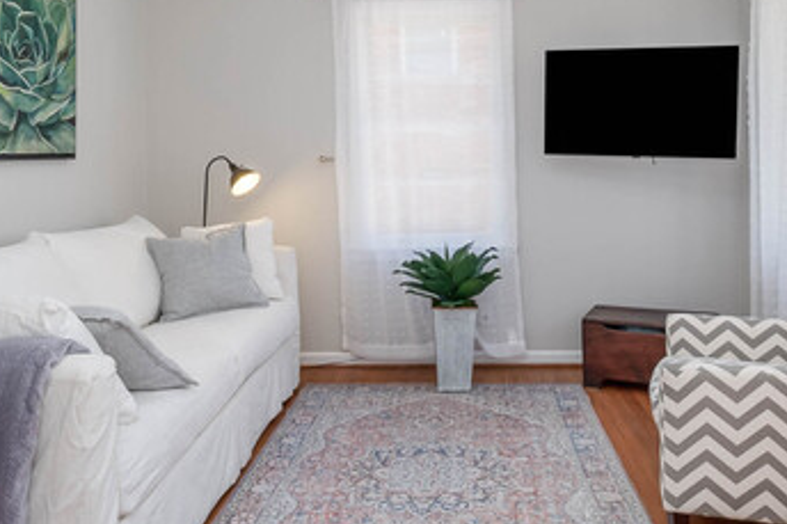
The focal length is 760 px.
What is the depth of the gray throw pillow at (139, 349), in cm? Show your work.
Opposite edges: (78, 306), (169, 390)
Real size ≈ 37.9 cm
Size in pixels = √((169 − 78)² + (390 − 306)²) = 124 px
Depth = focal length × real size ÷ size in pixels = 760 × 37.9 ÷ 124 = 232.3 cm
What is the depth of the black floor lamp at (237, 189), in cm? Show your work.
Opposite edges: (208, 160), (208, 226)
Real size ≈ 33.9 cm
Size in pixels = 226 − 160 = 66 px
Depth = focal length × real size ÷ size in pixels = 760 × 33.9 ÷ 66 = 390.4 cm
